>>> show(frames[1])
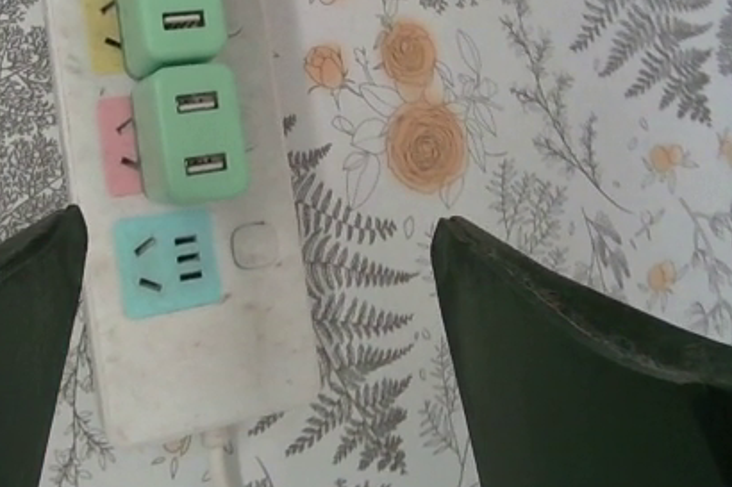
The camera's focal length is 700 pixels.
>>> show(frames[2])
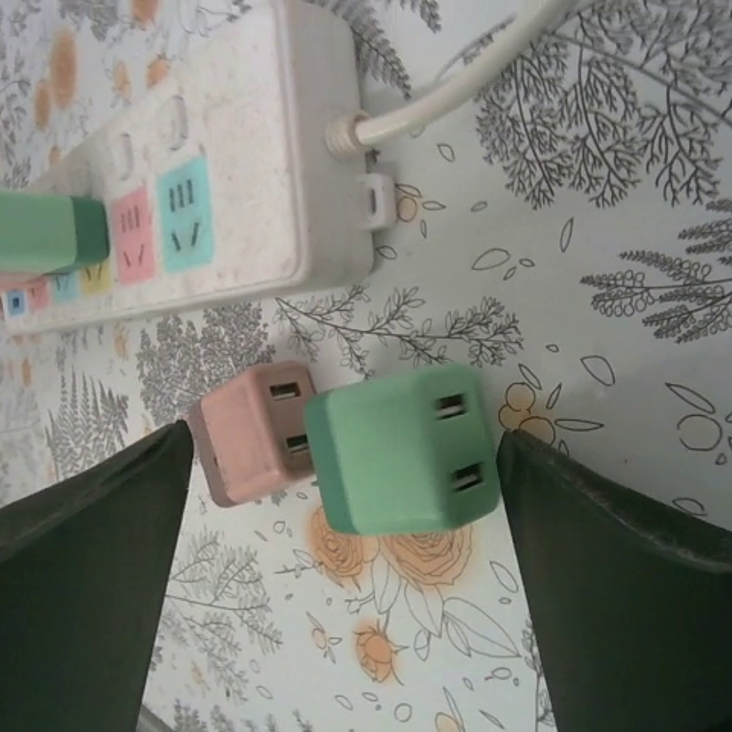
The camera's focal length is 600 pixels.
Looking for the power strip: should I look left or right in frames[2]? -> left
